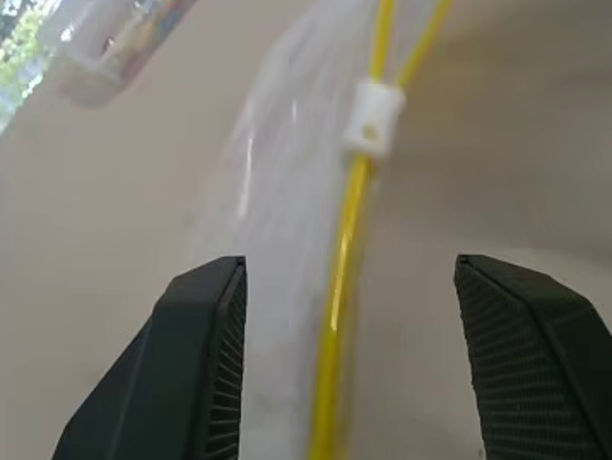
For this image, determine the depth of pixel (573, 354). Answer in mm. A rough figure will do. 70
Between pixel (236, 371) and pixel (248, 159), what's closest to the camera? pixel (236, 371)
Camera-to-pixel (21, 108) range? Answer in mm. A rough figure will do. 491
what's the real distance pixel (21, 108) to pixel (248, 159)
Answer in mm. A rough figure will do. 332
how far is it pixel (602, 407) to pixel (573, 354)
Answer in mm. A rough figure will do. 7
